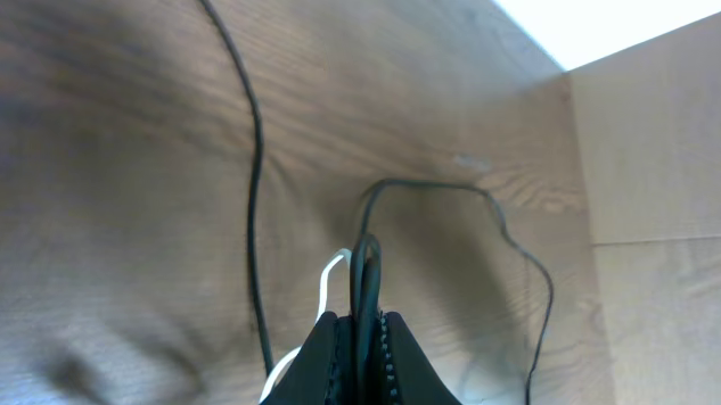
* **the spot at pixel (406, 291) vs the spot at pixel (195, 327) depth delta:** 0.132 m.
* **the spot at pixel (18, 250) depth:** 0.163 m.
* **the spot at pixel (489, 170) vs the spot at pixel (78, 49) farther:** The spot at pixel (489, 170).
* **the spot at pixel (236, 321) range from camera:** 0.227 m.
